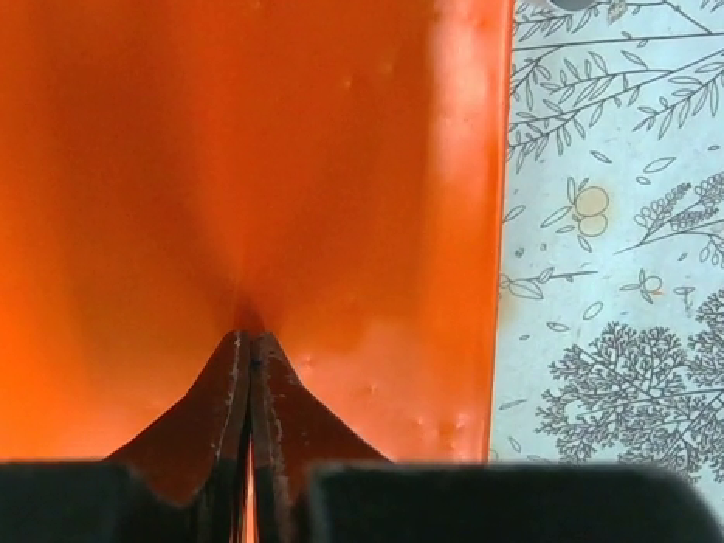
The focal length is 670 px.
What is the depth value of pixel (x=31, y=10)?
Answer:
0.155m
Give me the range from the camera to pixel (x=330, y=241).
Answer:
0.182m
Say the depth of pixel (x=619, y=188).
Answer:
0.221m
